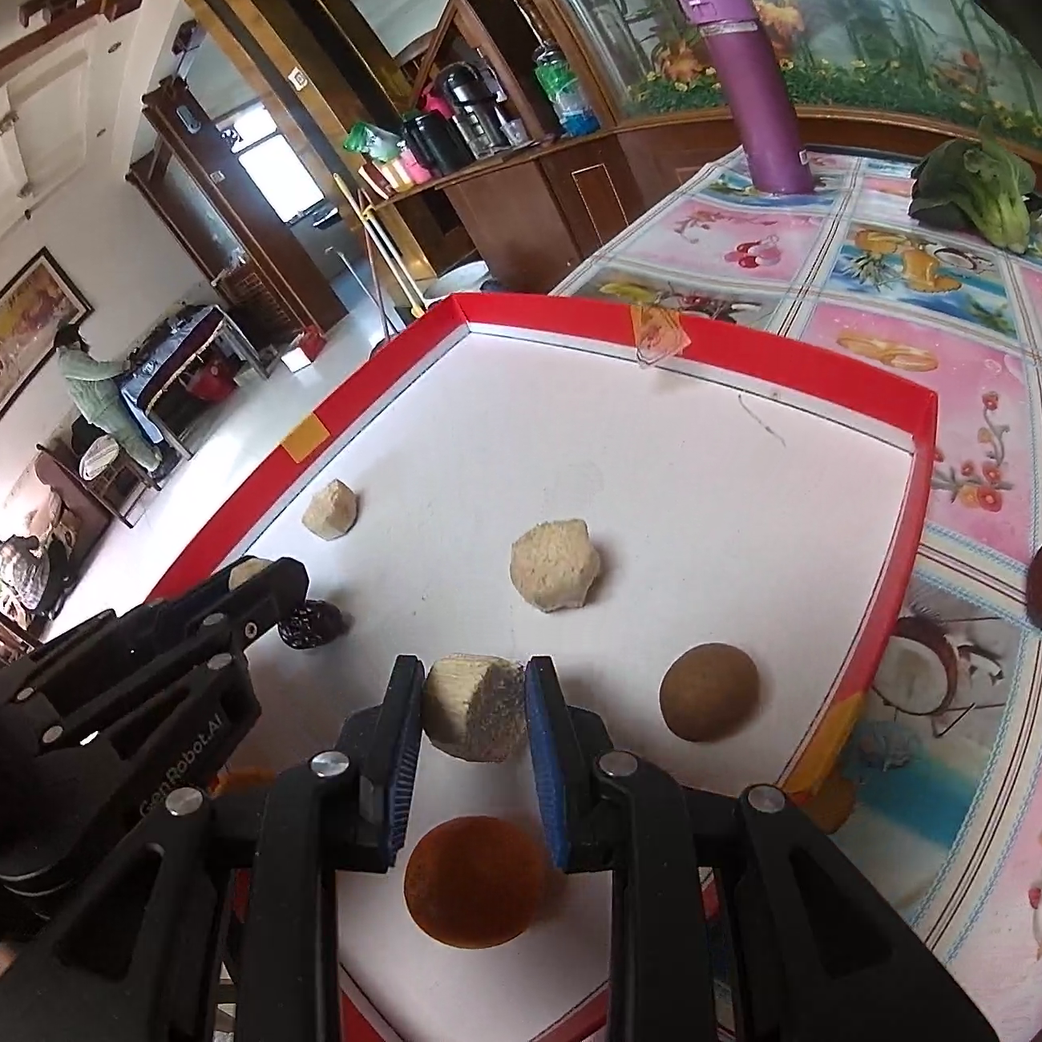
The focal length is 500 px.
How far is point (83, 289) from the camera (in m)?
3.028
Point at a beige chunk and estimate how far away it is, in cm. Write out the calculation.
Pixel: (552, 559)
Endpoints: (510, 572), (600, 559)
Size in the image = sqrt((600 - 510)^2 + (572 - 559)^2) = 91 px
Actual size ≈ 2.7 cm
Depth = focal length * actual size / size in the image = 500 * 2.7 / 91 = 14.8 cm
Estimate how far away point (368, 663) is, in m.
0.170
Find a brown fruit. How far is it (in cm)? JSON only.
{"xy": [477, 874], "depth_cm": 9.0}
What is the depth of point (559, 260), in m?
1.335
